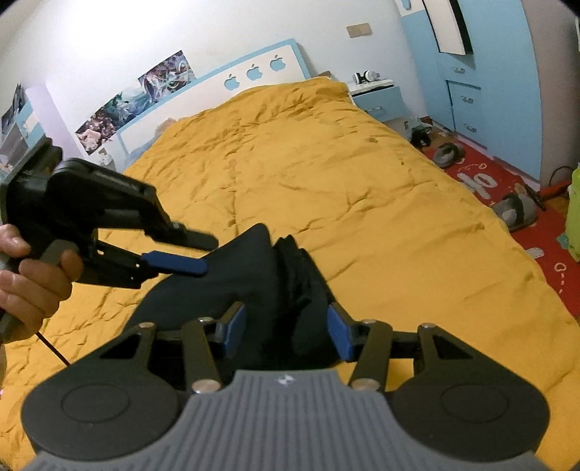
the spot at pixel (202, 240) depth (from camera) (inches)	8
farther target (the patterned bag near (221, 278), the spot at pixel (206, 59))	can't see any patterned bag
pixel of the yellow quilt	(327, 174)
the spot at pixel (495, 328) compared to the spot at pixel (421, 266), nearer	spot at pixel (495, 328)
